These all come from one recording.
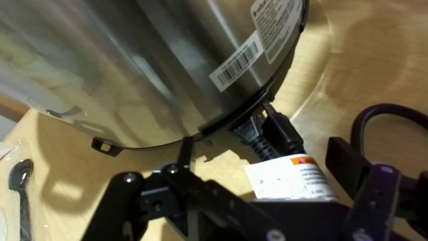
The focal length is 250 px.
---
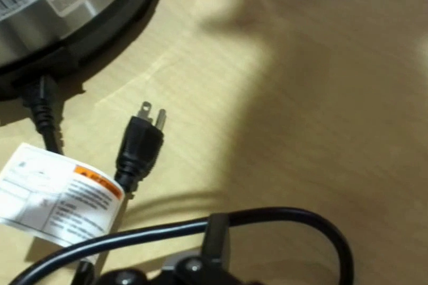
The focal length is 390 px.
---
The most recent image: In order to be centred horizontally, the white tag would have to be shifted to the right.
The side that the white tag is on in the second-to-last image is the right.
